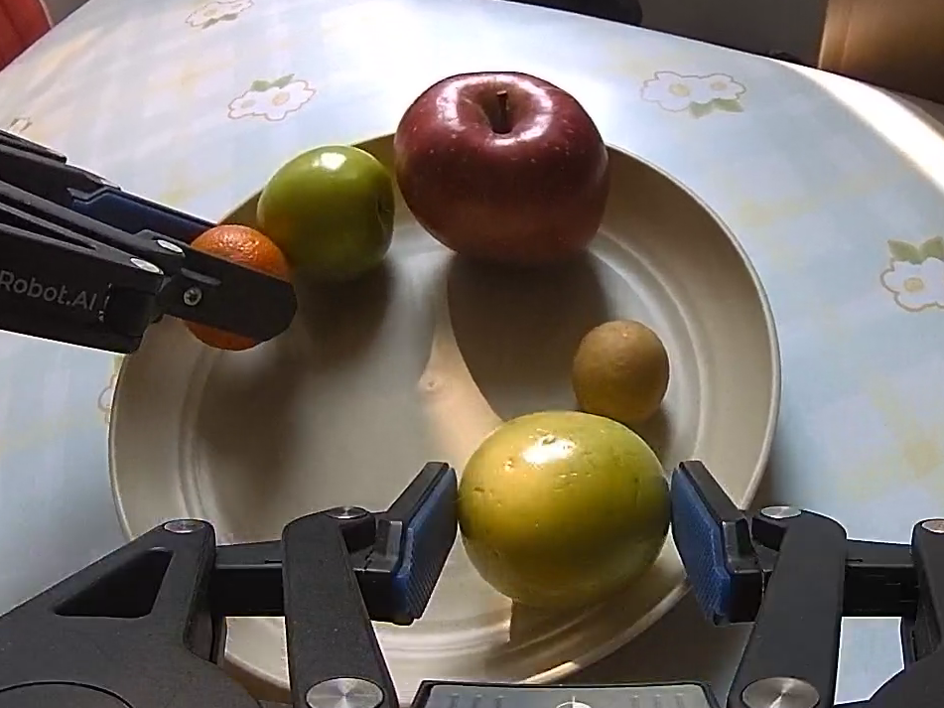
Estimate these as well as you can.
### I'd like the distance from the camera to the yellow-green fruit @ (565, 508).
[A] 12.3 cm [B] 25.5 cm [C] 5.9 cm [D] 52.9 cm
A

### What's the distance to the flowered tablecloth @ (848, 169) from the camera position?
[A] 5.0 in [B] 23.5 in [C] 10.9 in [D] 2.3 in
C

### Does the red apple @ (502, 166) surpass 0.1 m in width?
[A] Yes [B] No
B

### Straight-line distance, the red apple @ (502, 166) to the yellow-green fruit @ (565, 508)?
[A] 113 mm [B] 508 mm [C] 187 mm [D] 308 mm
A

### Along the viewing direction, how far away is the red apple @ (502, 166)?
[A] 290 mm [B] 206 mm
B

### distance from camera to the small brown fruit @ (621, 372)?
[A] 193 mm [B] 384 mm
A

